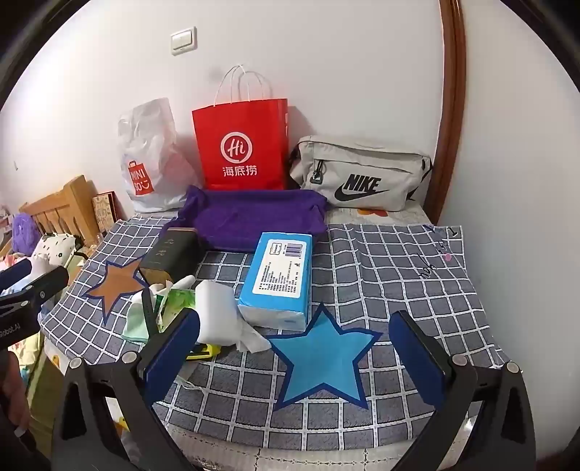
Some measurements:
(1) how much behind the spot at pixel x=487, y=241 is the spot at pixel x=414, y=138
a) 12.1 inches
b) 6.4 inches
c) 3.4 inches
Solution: b)
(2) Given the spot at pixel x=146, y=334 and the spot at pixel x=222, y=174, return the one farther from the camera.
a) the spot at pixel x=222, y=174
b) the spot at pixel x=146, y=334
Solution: a)
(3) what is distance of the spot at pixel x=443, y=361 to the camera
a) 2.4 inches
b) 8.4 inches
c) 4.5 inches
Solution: a)
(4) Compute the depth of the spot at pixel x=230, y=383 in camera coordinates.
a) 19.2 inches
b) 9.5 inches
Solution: b)
